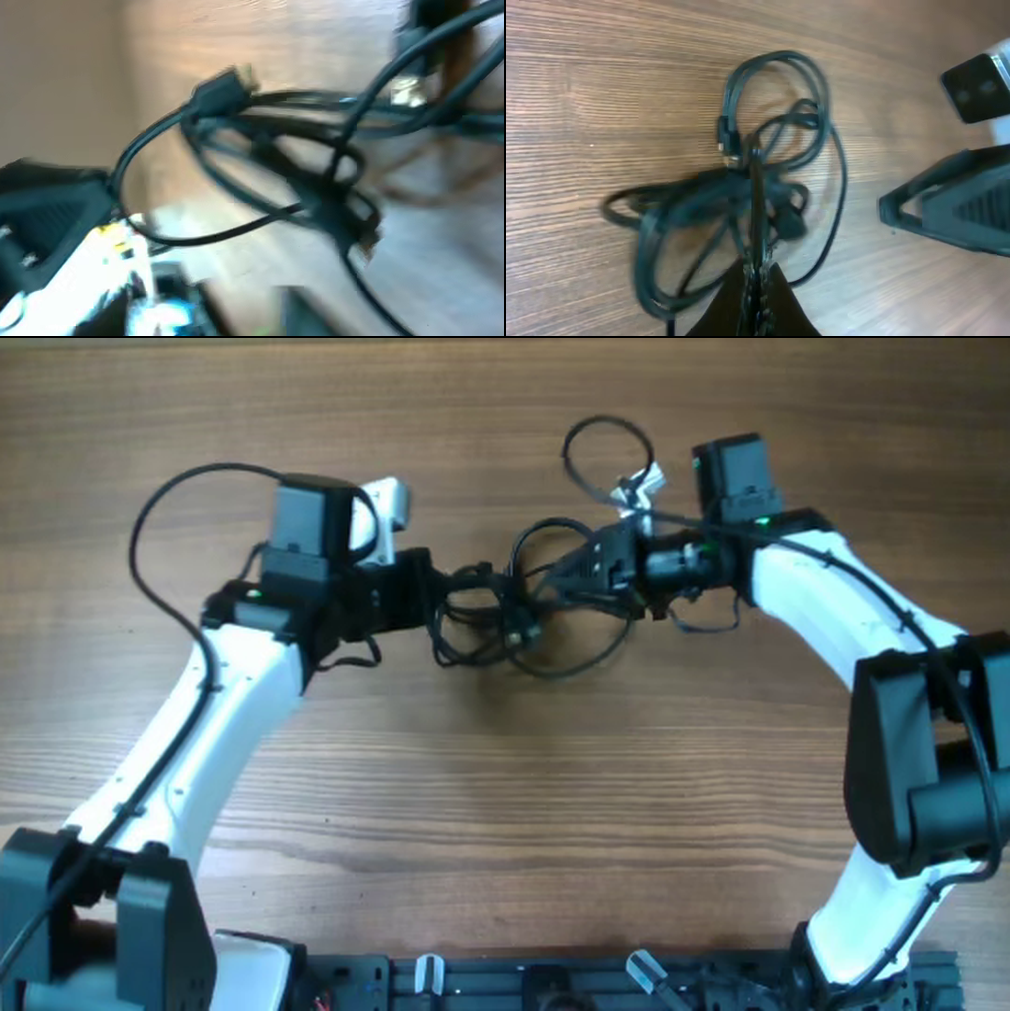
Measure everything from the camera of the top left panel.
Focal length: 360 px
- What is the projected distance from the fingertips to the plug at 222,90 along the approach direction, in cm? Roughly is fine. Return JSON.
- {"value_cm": 8}
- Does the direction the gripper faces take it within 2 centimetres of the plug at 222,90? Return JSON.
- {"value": false}
